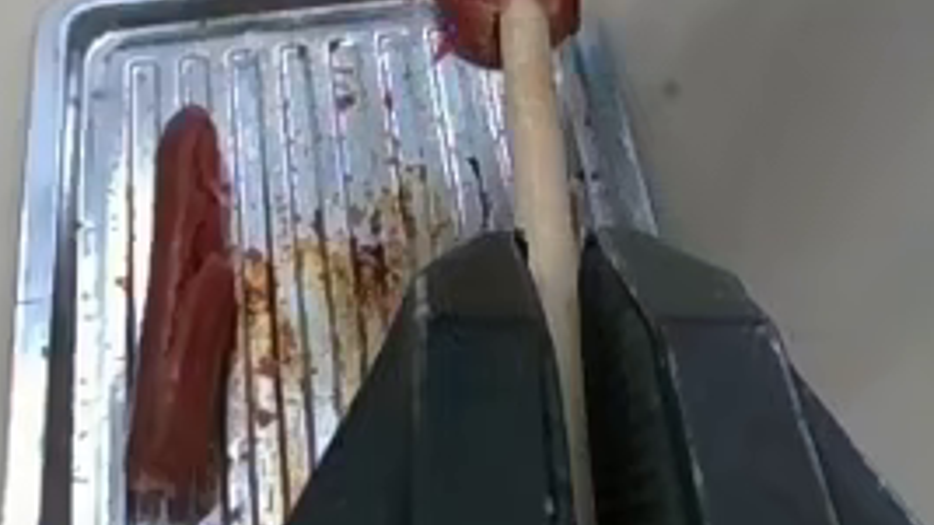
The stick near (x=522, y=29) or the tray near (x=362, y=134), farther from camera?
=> The tray.
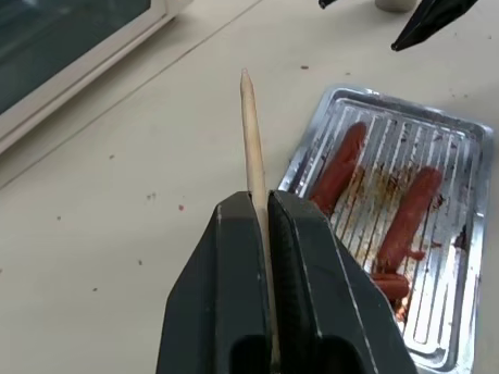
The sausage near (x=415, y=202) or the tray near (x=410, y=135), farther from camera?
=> The tray.
